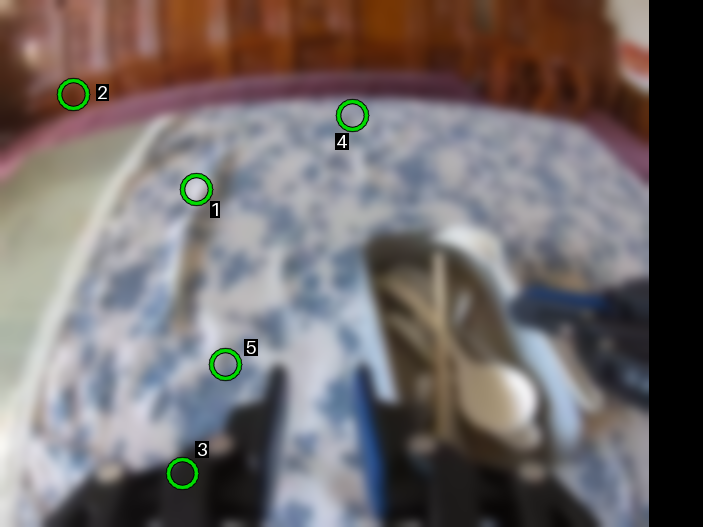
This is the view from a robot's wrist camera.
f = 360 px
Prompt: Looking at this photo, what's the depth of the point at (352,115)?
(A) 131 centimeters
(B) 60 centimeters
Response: B

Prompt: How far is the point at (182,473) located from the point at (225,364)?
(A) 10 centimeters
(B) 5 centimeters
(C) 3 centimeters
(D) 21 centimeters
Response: D

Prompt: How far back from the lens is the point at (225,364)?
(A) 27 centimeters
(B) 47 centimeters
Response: A

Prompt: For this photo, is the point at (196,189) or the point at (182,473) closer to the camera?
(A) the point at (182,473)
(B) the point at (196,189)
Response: A

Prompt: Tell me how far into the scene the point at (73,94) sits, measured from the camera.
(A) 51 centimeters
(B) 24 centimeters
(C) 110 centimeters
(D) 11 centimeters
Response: C

